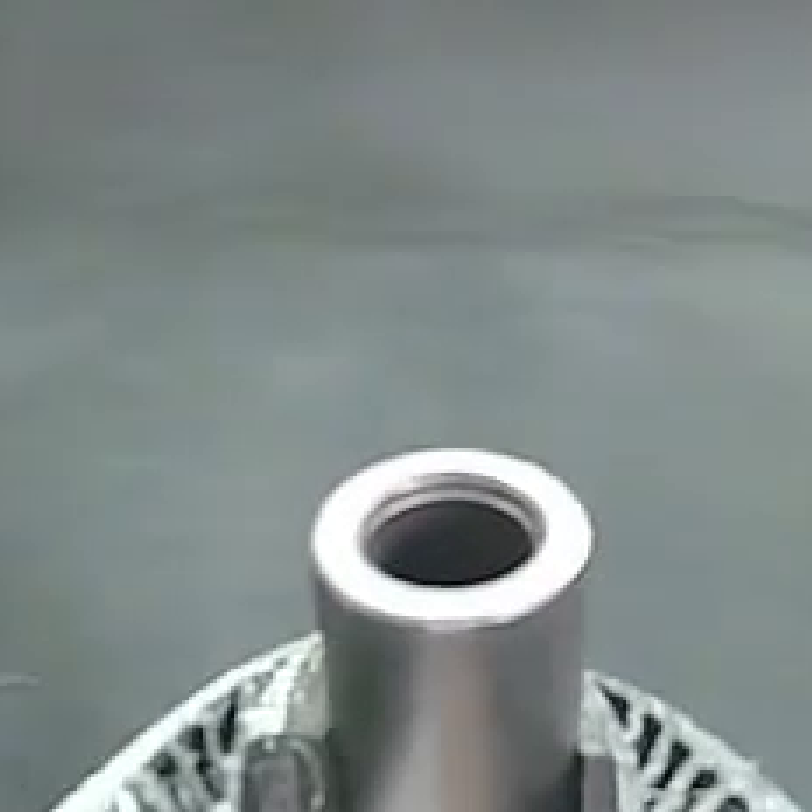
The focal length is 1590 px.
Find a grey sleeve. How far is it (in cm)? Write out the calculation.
Pixel: (453, 691)
Edges: (327, 706), (582, 711)
Apparent size = sqrt((582 - 327)^2 + (711 - 706)^2) = 255 px
Real size ≈ 1.9 cm
Distance = focal length * real size / apparent size = 1590 * 1.9 / 255 = 11.8 cm
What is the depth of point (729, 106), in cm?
40.3
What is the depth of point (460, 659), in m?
0.108
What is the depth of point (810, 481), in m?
0.367
